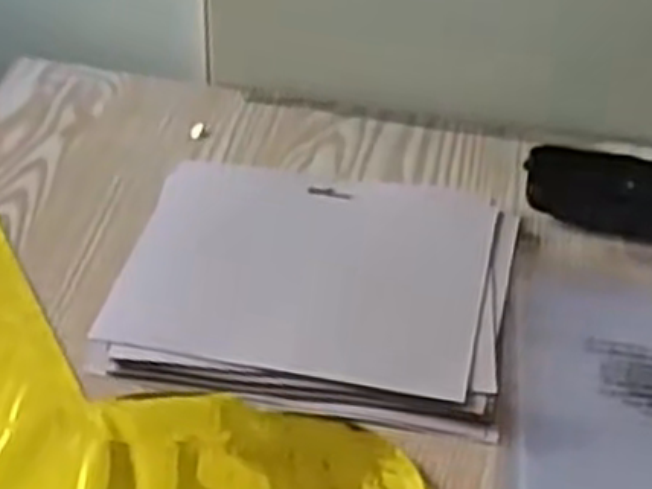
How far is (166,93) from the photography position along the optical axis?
0.78 metres

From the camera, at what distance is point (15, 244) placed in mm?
644

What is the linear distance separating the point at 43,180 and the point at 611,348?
0.36 metres

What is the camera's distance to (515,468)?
1.702 feet

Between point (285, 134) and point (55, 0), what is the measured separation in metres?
0.45

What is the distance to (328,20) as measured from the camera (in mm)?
763

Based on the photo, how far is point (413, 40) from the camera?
77.3 centimetres

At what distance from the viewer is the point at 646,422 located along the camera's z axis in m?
0.55

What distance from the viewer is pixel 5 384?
546 mm

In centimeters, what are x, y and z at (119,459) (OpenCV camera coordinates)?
(-9.8, 10.2, 51.0)

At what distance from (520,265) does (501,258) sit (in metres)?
0.01

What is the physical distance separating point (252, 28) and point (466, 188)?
18.3 centimetres

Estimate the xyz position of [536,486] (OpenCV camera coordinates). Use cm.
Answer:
(9.7, 11.3, 51.2)

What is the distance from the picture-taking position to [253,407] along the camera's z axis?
0.54 meters

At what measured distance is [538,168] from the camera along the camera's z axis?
684mm

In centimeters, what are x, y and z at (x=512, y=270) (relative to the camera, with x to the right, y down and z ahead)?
(10.4, 1.6, 63.3)
